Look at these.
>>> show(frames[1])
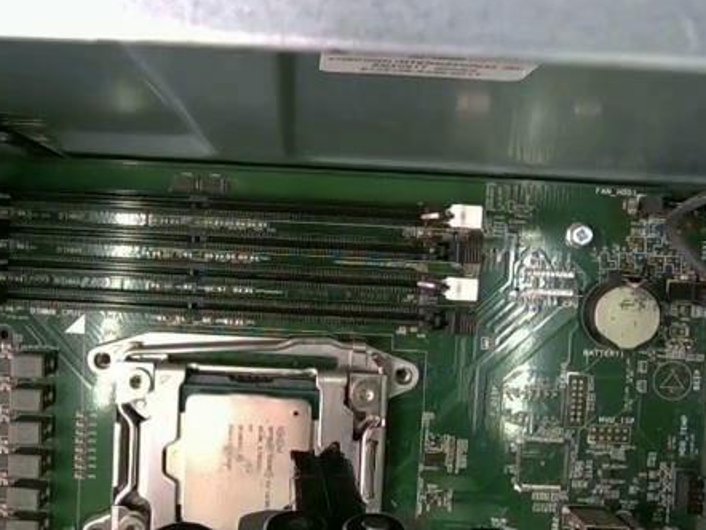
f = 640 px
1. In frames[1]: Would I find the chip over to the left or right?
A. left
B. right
A
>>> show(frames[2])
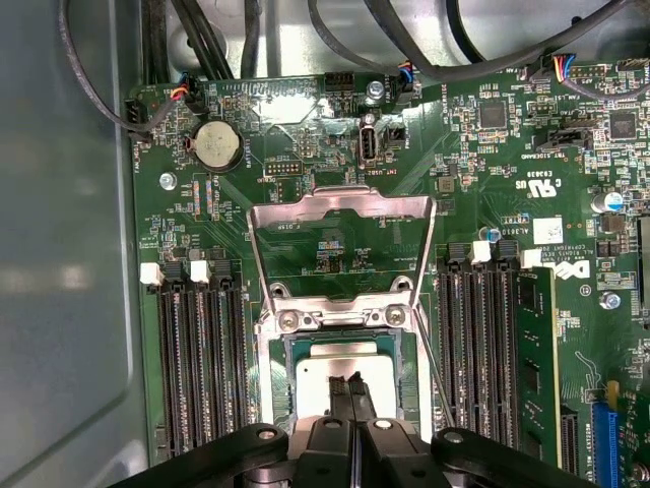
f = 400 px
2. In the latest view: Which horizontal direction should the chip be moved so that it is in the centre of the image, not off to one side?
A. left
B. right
A
